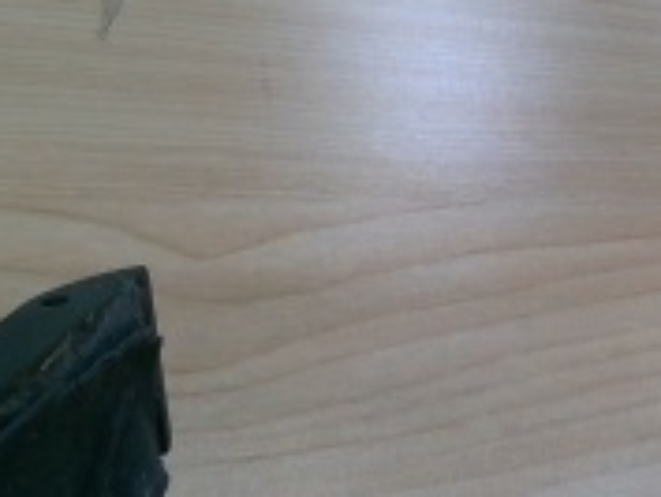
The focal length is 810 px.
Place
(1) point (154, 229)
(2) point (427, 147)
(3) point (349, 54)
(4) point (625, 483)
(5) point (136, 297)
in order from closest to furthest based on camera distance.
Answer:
(5) point (136, 297) < (4) point (625, 483) < (1) point (154, 229) < (2) point (427, 147) < (3) point (349, 54)

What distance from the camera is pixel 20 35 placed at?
7.60 inches

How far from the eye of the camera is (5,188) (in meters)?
0.161

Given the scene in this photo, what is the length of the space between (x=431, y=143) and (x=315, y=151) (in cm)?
2.6

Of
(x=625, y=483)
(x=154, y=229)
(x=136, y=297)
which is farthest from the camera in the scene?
(x=154, y=229)

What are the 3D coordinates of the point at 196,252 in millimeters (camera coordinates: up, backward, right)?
(-1, -154, -24)

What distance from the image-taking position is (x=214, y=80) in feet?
0.622

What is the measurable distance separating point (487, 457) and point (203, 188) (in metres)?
0.077

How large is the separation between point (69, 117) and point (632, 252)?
0.391 feet

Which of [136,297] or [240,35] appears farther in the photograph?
[240,35]

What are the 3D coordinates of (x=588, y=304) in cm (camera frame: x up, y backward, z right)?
(-1.1, -15.3, 5.1)

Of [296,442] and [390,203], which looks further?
[390,203]

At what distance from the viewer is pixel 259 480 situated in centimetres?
12.4

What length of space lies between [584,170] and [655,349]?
5.1cm

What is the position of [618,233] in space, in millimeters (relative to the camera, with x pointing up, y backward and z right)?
(3, -168, 62)

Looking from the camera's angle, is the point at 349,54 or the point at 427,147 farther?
the point at 349,54

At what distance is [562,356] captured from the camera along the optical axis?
0.144 meters

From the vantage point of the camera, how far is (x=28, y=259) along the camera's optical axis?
5.90 inches

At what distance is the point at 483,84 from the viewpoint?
20.0 centimetres

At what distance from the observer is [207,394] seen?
134mm

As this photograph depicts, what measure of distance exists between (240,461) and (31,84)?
3.89 inches

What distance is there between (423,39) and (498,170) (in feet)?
0.166

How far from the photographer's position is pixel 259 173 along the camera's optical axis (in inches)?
6.70
